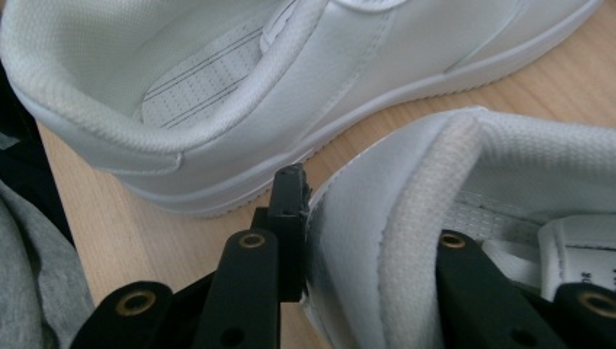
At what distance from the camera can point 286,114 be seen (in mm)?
106

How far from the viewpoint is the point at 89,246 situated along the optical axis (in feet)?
0.546

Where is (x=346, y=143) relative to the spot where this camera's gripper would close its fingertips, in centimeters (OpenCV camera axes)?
(1.2, -2.3, 5.8)

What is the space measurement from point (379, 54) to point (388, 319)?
81 millimetres

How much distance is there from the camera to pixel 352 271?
0.071 m

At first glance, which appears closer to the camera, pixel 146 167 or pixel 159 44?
pixel 146 167

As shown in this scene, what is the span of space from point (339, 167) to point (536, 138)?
0.324 feet

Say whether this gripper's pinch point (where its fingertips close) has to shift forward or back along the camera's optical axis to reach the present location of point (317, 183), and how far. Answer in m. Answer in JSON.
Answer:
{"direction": "forward", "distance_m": 0.053}

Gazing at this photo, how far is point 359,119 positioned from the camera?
16.1 centimetres

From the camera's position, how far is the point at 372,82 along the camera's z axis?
123 millimetres

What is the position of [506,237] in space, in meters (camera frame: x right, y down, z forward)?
(0.084, 0.027, 0.132)

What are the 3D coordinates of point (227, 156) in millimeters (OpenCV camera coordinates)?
(-28, -6, 111)

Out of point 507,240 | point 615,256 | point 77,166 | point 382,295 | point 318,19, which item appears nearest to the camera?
point 382,295

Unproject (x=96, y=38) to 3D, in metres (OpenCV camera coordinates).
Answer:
(-0.080, -0.052, 0.119)

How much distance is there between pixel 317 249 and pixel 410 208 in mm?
32

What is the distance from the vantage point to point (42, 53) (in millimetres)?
94

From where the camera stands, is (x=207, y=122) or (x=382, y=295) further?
(x=207, y=122)

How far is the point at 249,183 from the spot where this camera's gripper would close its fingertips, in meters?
0.046

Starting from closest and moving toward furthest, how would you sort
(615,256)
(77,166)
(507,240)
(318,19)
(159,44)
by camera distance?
(318,19), (615,256), (507,240), (159,44), (77,166)

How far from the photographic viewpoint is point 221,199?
0.145 meters

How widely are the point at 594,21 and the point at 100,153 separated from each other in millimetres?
255

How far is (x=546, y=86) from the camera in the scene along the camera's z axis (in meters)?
0.170

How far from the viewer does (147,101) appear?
16.8cm

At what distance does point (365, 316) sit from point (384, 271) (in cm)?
1.1

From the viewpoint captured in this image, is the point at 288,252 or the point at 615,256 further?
the point at 615,256

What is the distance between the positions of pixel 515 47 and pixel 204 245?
178mm

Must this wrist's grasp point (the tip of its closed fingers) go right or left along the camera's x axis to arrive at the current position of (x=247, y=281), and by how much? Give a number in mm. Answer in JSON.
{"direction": "left", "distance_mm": 20}
